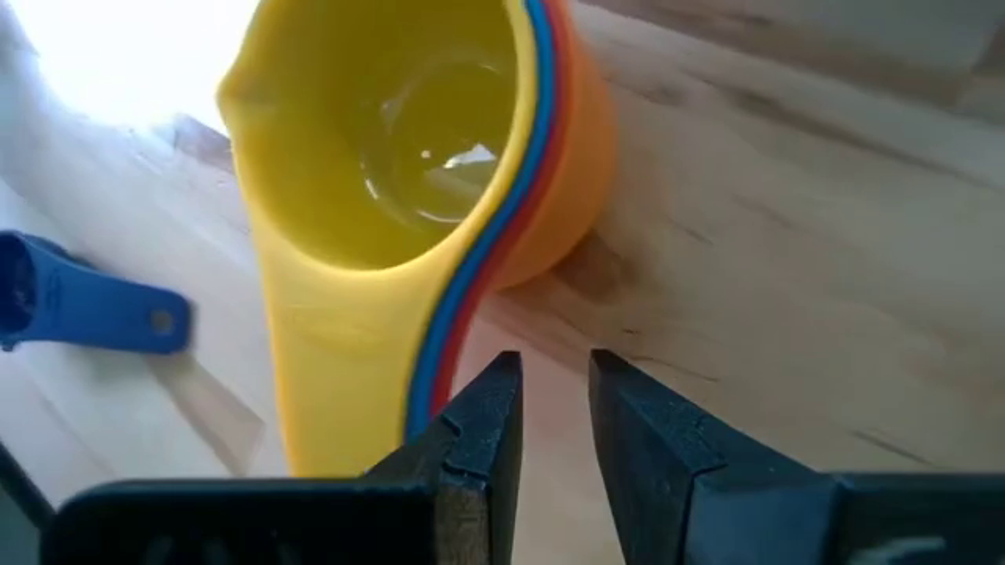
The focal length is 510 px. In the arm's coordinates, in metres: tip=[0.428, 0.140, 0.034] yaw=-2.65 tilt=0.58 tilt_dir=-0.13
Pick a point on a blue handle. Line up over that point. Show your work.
Blue handle: at (68, 303)
Spot straight below the gripper: (616, 346)
Offset right in the picture ≈ -0.240 m
Offset up in the picture ≈ 0.005 m
Picture right, in the arm's axes = (cos(yaw), sin(yaw)) = (cos(-2.65), sin(-2.65)) = (-0.882, -0.472)
Picture up, in the arm's axes = (-sin(yaw), cos(yaw)) = (0.472, -0.882)
Move = offset right × picture right + offset up × picture up = -0.240 × (-0.882, -0.472) + 0.005 × (0.472, -0.882) = (0.214, 0.109) m
New position = tip + move = (0.428, 0.140) + (0.214, 0.109) = (0.642, 0.249) m
Distance to move = √(0.214² + 0.109²) = 0.240 m
Lined up to begin with (within 0.02 m)? 0.240 ≥ 0.02, so no
